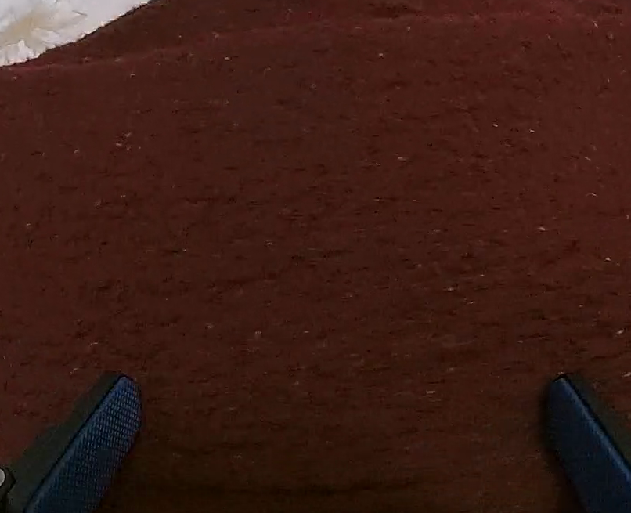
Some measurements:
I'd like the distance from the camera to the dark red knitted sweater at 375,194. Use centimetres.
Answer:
13.1 cm
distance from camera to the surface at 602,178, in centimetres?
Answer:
12.7 cm
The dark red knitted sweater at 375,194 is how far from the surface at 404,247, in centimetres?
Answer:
1.7 cm
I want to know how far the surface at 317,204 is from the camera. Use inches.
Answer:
5.2 in
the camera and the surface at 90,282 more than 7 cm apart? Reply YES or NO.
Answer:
YES
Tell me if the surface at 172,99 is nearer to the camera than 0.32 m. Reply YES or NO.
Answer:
YES
